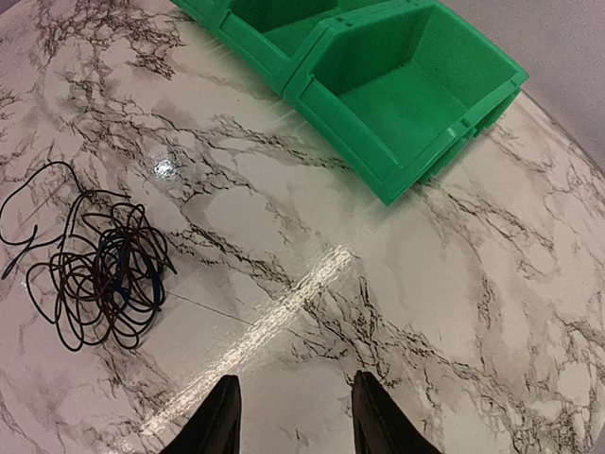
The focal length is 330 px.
How close are the fingertips to the green three-compartment bin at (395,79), distance-wise, in mm?
Answer: Approximately 299 millimetres.
